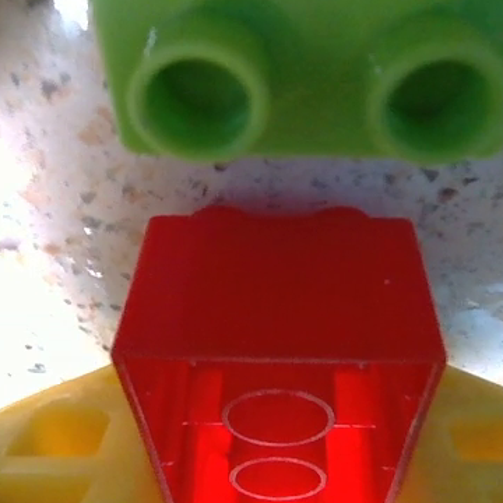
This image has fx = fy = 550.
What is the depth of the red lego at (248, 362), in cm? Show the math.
Real size: about 3.1 cm
Opposite edges: (115, 362), (445, 362)
Size in the image = 445 - 115 = 330 px
Distance = focal length * real size / size in the image = 550 * 3.1 / 330 = 5.2 cm
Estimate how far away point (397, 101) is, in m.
0.041
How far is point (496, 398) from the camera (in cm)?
7.2
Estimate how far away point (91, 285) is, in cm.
8.3
